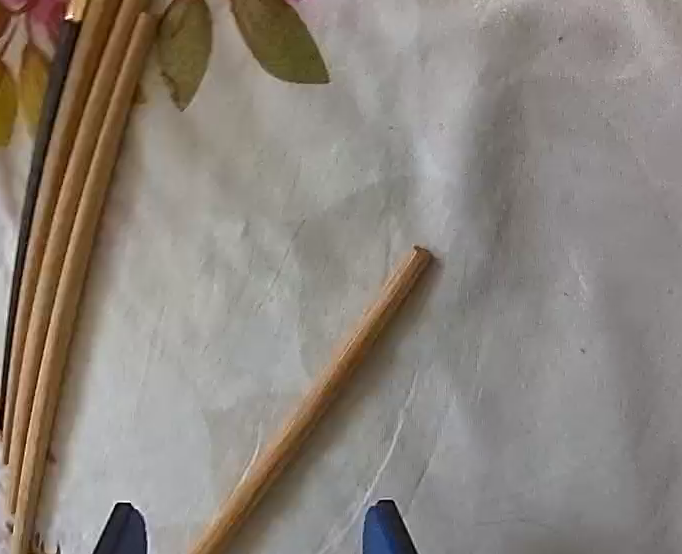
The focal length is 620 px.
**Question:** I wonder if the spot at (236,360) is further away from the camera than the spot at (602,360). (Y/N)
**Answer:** Y.

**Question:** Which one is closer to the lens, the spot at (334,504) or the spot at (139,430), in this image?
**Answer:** spot at (334,504)

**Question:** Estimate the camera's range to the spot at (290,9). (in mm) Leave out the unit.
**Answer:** 125

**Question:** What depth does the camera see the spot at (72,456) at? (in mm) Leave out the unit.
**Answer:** 201

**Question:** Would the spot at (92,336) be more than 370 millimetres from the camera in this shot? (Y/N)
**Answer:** N.

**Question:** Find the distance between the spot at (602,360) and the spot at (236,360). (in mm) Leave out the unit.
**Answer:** 90

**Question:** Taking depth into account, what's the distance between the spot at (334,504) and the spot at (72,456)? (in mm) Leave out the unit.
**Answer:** 105

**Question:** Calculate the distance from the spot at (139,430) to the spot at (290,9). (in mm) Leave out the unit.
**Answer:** 131

